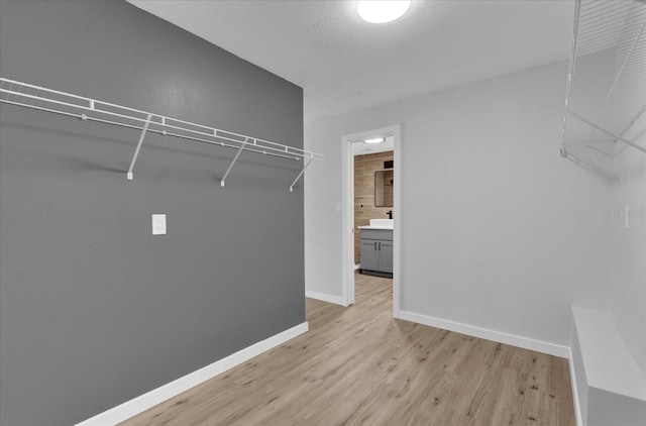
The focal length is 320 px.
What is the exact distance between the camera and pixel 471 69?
2660 mm

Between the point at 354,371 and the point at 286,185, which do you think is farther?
the point at 286,185

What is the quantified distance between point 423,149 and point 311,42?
5.18ft

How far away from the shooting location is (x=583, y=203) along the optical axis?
2461 millimetres

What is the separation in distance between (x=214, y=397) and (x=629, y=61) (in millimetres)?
2649

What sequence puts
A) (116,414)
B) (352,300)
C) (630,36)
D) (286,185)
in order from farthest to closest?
(352,300) → (286,185) → (116,414) → (630,36)

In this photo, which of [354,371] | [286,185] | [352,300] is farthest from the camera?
[352,300]

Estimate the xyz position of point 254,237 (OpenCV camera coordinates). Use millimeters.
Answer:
(-540, 196, 2561)

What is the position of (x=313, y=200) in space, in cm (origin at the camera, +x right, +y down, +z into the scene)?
(-13, -16, 421)

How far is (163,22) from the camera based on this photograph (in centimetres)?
198

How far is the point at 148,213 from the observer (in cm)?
191

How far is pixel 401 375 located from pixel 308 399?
0.70m

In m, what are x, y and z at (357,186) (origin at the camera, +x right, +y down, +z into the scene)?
(0.70, -0.54, 6.48)

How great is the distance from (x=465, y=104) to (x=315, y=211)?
83.0 inches

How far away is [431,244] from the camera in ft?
10.6

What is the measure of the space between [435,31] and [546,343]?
8.32ft

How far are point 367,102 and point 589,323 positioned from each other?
8.71 ft

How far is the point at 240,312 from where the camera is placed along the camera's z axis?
2.45 meters

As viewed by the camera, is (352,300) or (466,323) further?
(352,300)

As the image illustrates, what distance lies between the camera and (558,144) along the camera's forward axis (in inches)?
100

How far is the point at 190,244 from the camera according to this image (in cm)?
212

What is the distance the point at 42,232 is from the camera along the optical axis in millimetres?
1522
